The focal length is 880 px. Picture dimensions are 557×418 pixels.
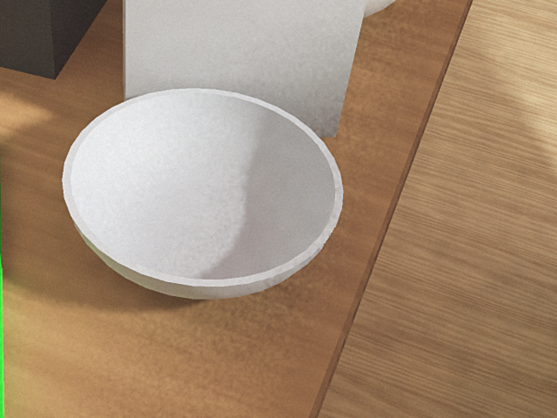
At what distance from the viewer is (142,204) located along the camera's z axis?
35.8 centimetres

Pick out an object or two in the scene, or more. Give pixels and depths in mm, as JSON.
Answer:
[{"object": "bowl", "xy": [202, 192], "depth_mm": 366}]

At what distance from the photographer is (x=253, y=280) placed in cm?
30.3

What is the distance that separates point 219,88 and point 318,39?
0.154 feet

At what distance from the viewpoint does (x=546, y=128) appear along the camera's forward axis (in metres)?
1.464

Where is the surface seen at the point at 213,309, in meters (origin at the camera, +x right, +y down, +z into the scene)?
(-0.024, 0.038, 0.331)

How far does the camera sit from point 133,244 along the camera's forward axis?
1.123 ft

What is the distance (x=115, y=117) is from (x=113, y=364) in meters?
0.102

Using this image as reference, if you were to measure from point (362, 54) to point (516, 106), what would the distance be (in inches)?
43.51

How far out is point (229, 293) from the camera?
305 mm

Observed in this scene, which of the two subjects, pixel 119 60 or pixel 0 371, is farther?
pixel 119 60

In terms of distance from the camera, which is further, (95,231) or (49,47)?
(49,47)

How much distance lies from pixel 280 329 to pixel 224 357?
0.082ft

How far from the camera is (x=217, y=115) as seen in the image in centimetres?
37.4

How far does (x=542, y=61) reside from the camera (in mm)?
1598

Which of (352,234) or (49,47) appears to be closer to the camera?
(352,234)

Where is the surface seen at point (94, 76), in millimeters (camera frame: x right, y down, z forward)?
(-87, -62, 416)

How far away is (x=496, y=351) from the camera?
3.720ft
